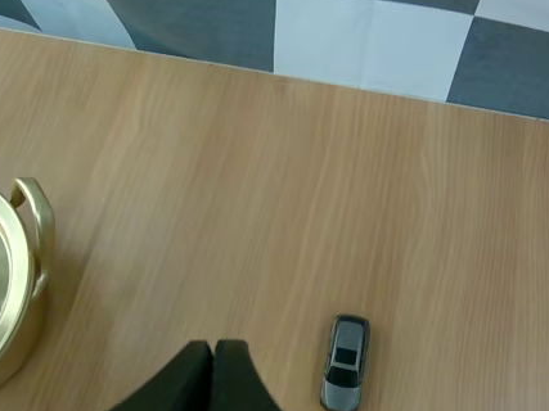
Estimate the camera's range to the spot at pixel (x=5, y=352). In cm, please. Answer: 30.7 cm
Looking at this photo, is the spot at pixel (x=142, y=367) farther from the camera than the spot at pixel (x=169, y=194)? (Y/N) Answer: N
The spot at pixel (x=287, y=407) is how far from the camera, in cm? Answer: 33.8 cm
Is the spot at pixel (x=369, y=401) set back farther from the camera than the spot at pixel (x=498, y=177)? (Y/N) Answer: N
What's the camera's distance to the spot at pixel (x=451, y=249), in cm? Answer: 38.0 cm
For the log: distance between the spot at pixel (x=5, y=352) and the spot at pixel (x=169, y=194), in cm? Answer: 16.7 cm
